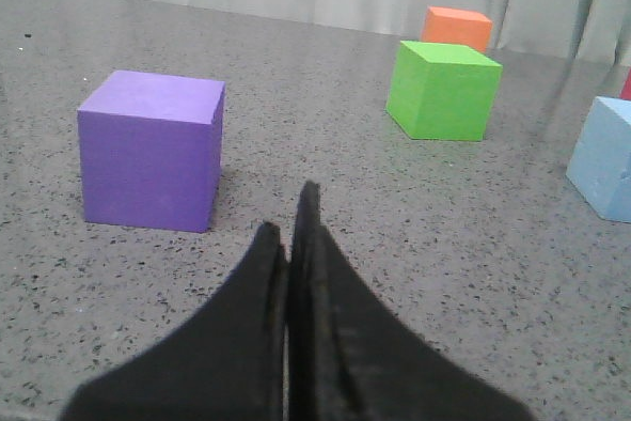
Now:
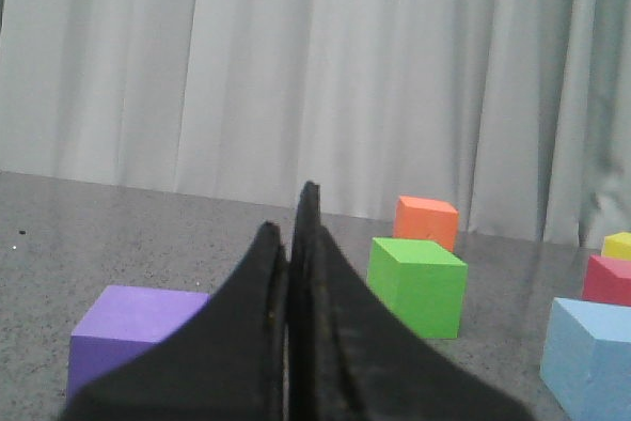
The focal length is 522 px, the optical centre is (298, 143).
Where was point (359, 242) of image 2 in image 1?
[382, 55]
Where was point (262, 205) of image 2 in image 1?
[279, 20]
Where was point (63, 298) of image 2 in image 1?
[75, 95]
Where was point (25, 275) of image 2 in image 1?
[34, 73]
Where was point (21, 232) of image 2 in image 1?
[27, 35]
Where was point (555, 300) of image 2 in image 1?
[597, 99]
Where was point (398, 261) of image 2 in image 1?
[427, 61]
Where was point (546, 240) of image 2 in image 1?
[579, 58]
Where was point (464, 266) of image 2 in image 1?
[499, 67]
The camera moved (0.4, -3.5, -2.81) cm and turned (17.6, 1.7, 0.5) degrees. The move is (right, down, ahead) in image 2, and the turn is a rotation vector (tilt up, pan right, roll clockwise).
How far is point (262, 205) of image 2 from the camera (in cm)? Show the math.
Match in image 1: (279, 20)
Lens distortion: small
Without the rotation = (279, 20) rotated by (-17.6, -1.7, -0.5) degrees = (264, 183)
Parallax in y = 183 - 205 = -22 px
Pixels from centre = 183 - 143 = 40 px
Depth = (focal length * move down - pixels from centre * move ahead) / parallax = (522 * (-3.5) - 40 * (-2.81)) / (-22) = (-1827 - (-112.4)) / (-22) = -1714.6 / (-22) = 77.9 cm
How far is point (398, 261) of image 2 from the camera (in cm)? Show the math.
Match in image 1: (427, 61)
Lens distortion: small
Without the rotation = (427, 61) rotated by (-17.6, -1.7, -0.5) degrees = (410, 222)
Parallax in y = 222 - 261 = -39 px
Pixels from centre = 222 - 143 = 79 px
Depth = (focal length * move down - pixels from centre * move ahead) / parallax = (522 * (-3.5) - 79 * (-2.81)) / (-39) = (-1827 - (-221.99)) / (-39) = -1605.01 / (-39) = 41.2 cm
